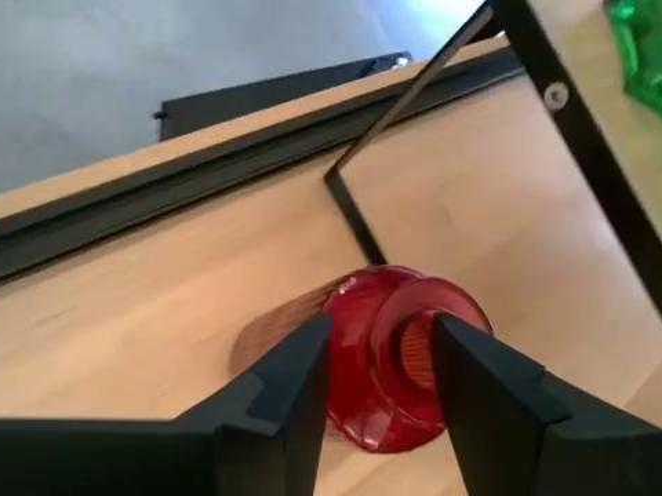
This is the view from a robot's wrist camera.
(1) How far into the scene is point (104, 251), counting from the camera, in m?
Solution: approx. 0.200 m
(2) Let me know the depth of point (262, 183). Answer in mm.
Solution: approx. 238 mm
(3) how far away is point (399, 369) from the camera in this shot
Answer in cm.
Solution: approx. 9.7 cm
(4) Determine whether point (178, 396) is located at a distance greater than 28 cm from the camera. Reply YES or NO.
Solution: NO
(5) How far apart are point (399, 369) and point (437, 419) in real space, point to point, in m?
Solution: approx. 0.015 m
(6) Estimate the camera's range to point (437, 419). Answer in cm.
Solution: approx. 9.8 cm
